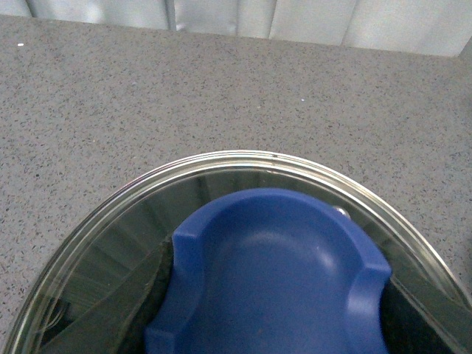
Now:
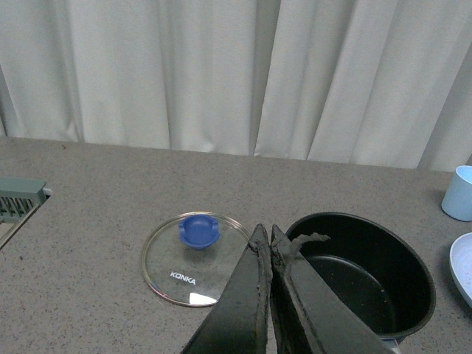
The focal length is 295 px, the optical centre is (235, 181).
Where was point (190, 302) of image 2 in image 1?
out of view
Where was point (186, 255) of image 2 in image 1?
out of view
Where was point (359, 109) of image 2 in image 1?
out of view
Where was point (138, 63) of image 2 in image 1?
out of view
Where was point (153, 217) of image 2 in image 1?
out of view
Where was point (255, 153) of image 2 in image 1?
[177, 25]
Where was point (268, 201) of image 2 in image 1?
[170, 113]
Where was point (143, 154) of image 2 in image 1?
out of view
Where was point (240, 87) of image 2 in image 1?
out of view
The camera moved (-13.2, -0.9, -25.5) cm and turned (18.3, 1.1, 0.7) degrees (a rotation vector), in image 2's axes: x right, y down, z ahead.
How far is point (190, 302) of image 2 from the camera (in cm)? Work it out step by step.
Same point in image 1: out of view, so can't triangulate
Depth ~ 37.3 cm
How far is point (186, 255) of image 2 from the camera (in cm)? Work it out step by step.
Same point in image 1: out of view, so can't triangulate
Depth ~ 43.8 cm
